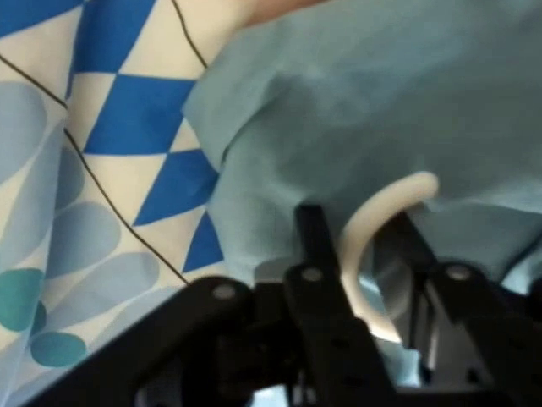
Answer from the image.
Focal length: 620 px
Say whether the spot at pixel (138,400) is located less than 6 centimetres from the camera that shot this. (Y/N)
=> N.
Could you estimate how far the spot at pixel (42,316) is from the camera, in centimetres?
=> 19.2 centimetres, roughly.
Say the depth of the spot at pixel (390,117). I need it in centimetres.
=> About 15.9 centimetres.
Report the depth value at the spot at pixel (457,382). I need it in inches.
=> Looks like 4.4 inches.
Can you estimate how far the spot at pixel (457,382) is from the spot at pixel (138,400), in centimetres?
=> Around 5.6 centimetres.
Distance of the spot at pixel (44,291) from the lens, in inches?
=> It's 7.3 inches away.
